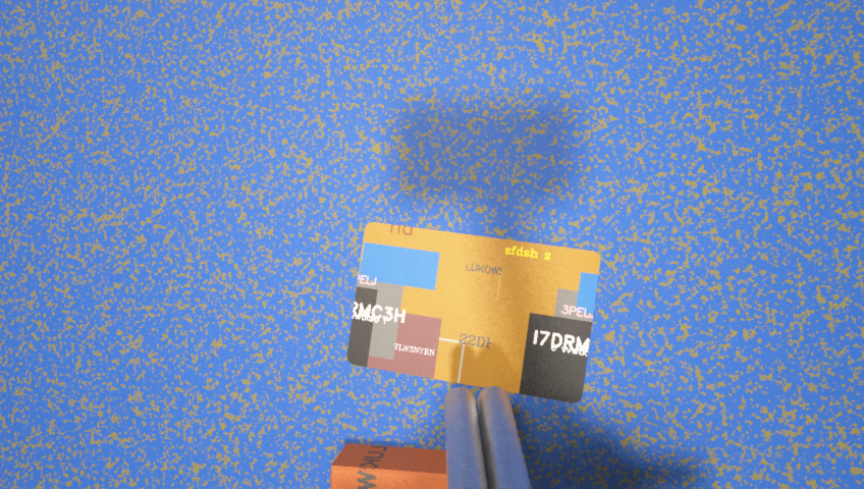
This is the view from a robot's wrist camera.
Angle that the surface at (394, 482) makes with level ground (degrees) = 0
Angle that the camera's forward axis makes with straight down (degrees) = 7
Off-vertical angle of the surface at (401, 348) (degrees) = 90
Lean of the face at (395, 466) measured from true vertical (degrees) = 2
